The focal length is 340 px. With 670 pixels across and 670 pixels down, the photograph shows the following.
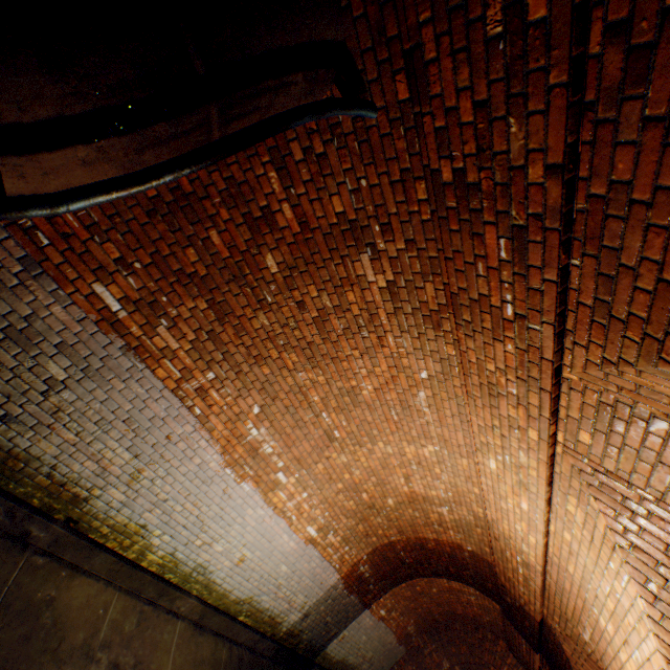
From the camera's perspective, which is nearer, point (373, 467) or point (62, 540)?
point (62, 540)

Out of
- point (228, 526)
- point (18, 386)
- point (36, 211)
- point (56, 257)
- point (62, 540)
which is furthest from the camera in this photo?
point (228, 526)

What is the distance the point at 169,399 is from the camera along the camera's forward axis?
12.1ft

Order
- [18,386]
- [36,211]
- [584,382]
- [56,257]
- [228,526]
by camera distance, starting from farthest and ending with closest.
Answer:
[228,526] > [18,386] > [56,257] > [584,382] > [36,211]

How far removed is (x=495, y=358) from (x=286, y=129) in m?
2.22

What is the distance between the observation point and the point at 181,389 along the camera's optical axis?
3.72 metres

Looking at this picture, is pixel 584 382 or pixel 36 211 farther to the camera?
pixel 584 382

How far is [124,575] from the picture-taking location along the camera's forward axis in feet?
13.4

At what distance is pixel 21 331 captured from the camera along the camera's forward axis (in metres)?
2.82

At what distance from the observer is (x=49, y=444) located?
324 cm

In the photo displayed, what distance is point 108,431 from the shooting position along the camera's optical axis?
3490 millimetres

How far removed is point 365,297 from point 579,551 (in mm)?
3361

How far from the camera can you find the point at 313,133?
2520 millimetres

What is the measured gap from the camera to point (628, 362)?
181cm

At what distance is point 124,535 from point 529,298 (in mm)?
4965

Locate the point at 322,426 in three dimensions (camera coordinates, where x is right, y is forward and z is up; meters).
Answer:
(-0.17, 4.80, -1.31)

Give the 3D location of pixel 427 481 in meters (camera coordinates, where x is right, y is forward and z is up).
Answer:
(1.51, 5.47, -2.38)

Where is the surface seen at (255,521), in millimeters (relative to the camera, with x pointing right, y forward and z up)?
(-1204, 5102, -2846)

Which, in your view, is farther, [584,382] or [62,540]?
[62,540]

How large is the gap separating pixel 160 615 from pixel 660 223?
20.8ft

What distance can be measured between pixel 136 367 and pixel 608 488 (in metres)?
4.30

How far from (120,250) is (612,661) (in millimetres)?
6386

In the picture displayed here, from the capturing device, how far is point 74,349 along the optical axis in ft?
10.1
